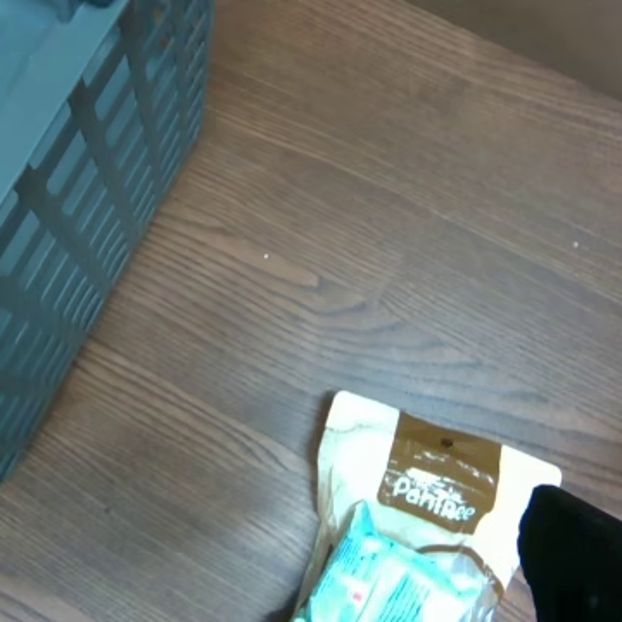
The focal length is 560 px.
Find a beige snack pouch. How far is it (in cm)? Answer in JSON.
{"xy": [437, 486], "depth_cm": 35.4}
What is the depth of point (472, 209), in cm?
43.6
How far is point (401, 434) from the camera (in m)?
0.372
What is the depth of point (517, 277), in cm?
42.5
